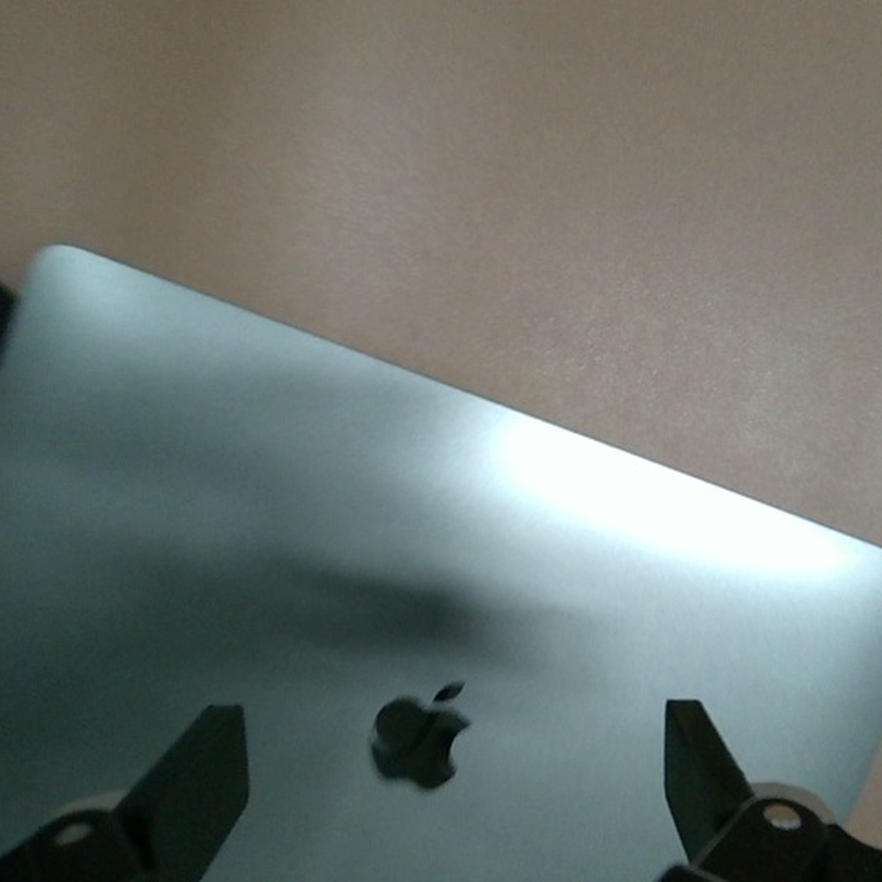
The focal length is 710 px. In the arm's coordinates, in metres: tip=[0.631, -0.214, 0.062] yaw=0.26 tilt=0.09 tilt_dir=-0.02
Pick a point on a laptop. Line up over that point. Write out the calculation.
Laptop: pixel (223, 506)
Spot straight below the gripper: (454, 622)
Offset right in the image ≈ -0.069 m
Offset up in the image ≈ 0.041 m
Image right, in the arm's axes = (cos(yaw), sin(yaw)) = (cos(0.26), sin(0.26)) = (0.966, 0.257)
Image up, in the arm's axes = (-sin(yaw), cos(yaw)) = (-0.257, 0.966)
Move = offset right * image right + offset up * image up = -0.069 * (0.966, 0.257) + 0.041 * (-0.257, 0.966) = (-0.077, 0.022) m
Goal = tip + move = (0.631, -0.214) + (-0.077, 0.022) = (0.554, -0.192) m
Length of the move = sqrt((-0.077)^2 + 0.022^2) = 0.080 m
Already lined up (within 0.02 m)? 0.080 >= 0.02, so no
